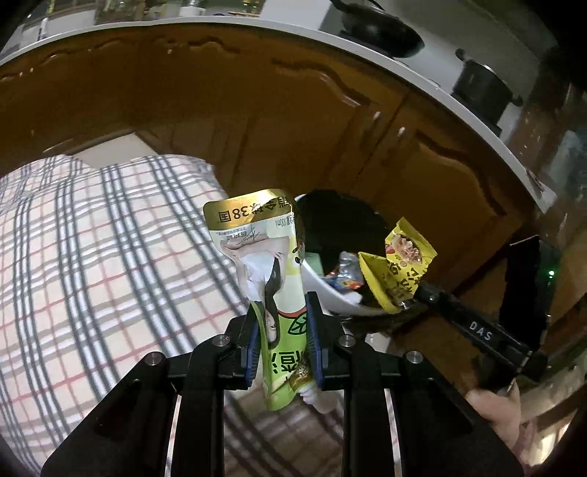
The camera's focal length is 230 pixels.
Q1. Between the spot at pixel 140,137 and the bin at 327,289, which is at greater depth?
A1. the spot at pixel 140,137

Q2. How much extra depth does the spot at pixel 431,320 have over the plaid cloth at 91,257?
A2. about 47.0 centimeters

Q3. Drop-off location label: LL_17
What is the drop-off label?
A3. LL_17

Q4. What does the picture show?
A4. A black gripper holds a green and white package with a gold top over a plaid cloth, near a bin with wrappers in a kitchen.

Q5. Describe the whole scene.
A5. In a kitchen with curved brown wooden cabinets and a light countertop, a black gripper holds a green and white package above a plaid cloth. Behind it is a white container with a dark lining and some wrappers inside. At the right, another black gripper holds a crumpled yellow wrapper, with part of a hand visible below it, and dark cookware sits on the counter above.

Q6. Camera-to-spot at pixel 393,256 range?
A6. about 16.1 centimeters

